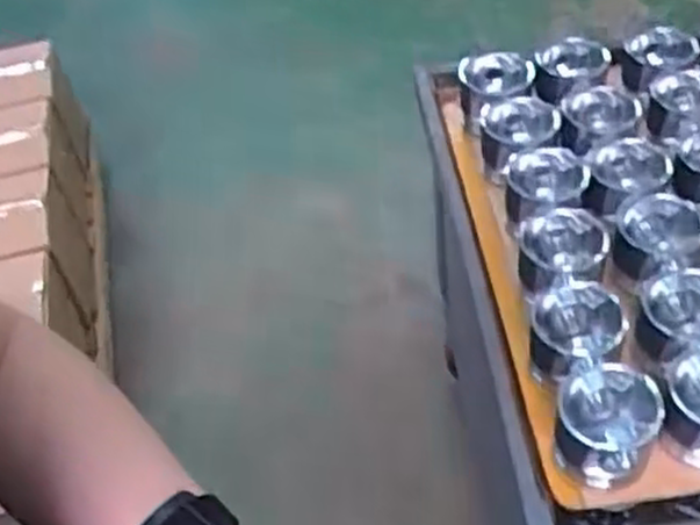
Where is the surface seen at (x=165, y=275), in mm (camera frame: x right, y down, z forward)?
(-417, 31, 2064)

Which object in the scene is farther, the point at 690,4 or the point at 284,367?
the point at 690,4

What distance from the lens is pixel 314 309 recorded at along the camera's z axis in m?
1.946

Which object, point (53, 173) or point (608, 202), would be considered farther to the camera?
point (53, 173)

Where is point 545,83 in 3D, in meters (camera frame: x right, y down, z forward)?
(0.250, -0.230, 1.141)

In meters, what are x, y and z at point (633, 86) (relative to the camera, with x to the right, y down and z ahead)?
(0.385, -0.239, 1.201)

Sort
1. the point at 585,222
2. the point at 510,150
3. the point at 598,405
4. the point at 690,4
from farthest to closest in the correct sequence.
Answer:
the point at 690,4
the point at 510,150
the point at 585,222
the point at 598,405

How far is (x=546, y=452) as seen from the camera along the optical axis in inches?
34.16

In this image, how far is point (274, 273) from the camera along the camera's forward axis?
2009mm

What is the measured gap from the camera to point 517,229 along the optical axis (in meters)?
1.011

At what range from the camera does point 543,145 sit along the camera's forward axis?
1.054 m

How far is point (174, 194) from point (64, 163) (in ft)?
1.344

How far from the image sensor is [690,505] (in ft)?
2.841

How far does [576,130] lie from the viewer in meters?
1.057

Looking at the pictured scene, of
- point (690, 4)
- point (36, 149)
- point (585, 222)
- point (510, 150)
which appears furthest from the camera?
point (690, 4)

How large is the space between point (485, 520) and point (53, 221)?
0.980 metres

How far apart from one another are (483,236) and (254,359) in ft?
3.038

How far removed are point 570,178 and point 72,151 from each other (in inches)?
45.50

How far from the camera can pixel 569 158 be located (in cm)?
103.9

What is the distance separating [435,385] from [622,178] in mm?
781

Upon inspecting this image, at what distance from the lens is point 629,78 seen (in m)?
1.203

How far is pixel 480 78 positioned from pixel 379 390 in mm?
786

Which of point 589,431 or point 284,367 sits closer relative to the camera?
point 589,431
